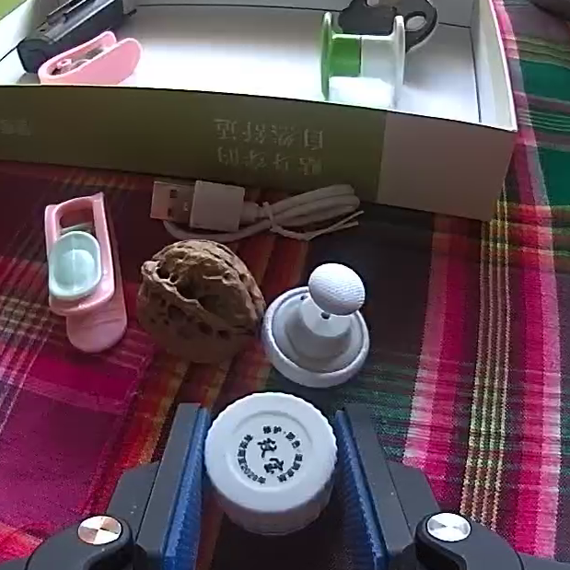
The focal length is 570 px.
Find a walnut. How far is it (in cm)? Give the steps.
Location: (201, 303)
Endpoints: (157, 254), (239, 349)
Span in the image = sqrt((239 - 157)**2 + (349 - 254)**2) = 125 px
Real span ~ 2.9 cm
Depth = focal length * real span / span in the image = 570 * 2.9 / 125 = 13.2 cm
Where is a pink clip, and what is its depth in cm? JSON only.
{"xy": [103, 62], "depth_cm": 21.8}
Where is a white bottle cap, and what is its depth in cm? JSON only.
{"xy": [272, 448], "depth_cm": 10.9}
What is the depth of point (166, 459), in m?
0.10
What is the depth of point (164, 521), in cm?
8.2
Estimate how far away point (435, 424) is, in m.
0.13
